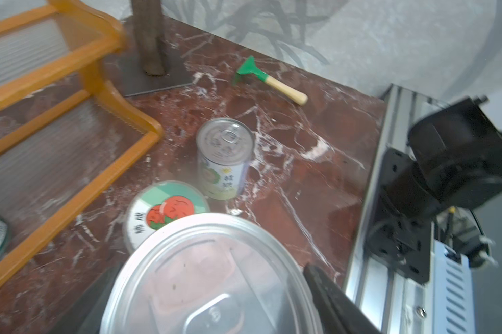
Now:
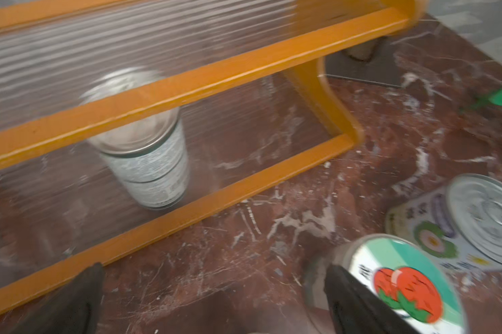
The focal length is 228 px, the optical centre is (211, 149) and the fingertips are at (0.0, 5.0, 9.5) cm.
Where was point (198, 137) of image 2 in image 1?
[23, 191]
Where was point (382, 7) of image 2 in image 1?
[103, 36]
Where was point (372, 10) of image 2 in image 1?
[96, 39]
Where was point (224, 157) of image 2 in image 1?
[52, 195]
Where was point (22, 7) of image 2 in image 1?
out of view
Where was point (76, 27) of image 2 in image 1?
out of view
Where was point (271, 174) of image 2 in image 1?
[93, 186]
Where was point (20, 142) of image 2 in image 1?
out of view
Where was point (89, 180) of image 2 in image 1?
out of view
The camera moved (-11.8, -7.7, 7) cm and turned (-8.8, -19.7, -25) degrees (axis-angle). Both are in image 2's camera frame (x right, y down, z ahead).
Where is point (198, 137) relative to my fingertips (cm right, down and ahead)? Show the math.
Same point in image 1: (23, 191)
Lens distortion: small
Corrected for the turn = (23, 191) rotated by (8.8, 19.7, 25) degrees = (133, 98)
Shift in x = 133 - 198 = -65 px
Pixels from centre = 133 - 211 = -78 px
Depth = (focal length · move right - pixels from centre · move ahead) / shift = (228 · (-11.8) - (-78) · 7) / (-65) = (-2690.4 - (-546)) / (-65) = -2144.4 / (-65) = 33.0 cm
Right of the camera = (x - centre x) · depth / focal length = (198 - 211) · 33.0 / 228 = -1.9 cm
Down from the camera = (y - centre y) · depth / focal length = (137 - 149) · 33.0 / 228 = -1.7 cm
From the fingertips = (right, down, depth) - fingertips = (-1.9, -1.7, 33.0) - (0.0, 5.0, 9.5) = (-1.9, -6.7, 23.5) cm
Is that point where the fingertips would close? no
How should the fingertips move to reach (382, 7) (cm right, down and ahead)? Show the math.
Same point in image 1: (103, 36)
Lens distortion: small
Corrected for the turn = (103, 36) rotated by (8.8, 19.7, 25) degrees = (246, -23)
Shift in x = 246 - 382 = -136 px
Pixels from centre = 246 - 211 = 35 px
Depth = (focal length · move right - pixels from centre · move ahead) / shift = (228 · (-11.8) - 35 · 7) / (-136) = (-2690.4 - 245) / (-136) = -2935.4 / (-136) = 21.6 cm
Right of the camera ≈ 16.3 cm
Down from the camera ≈ -12.6 cm
From the fingertips = (right, down, depth) - fingertips = (16.3, -12.6, 21.6) - (0.0, 5.0, 9.5) = (16.3, -17.6, 12.1) cm
Is that point where the fingertips would close? no
